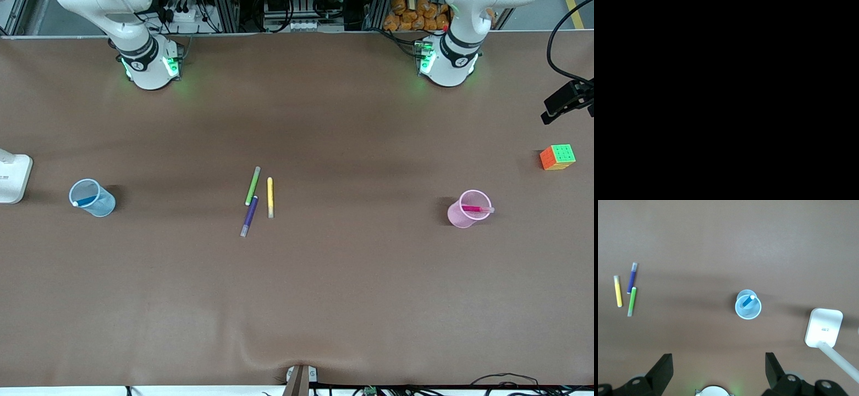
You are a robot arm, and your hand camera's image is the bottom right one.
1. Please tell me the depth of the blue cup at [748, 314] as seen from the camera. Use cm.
57.9 centimetres
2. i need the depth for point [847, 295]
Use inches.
23.9 inches
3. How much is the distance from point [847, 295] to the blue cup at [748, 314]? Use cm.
39.6 centimetres
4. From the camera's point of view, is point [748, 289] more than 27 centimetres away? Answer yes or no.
yes
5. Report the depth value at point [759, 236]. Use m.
0.577 metres
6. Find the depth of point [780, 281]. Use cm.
61.0 centimetres
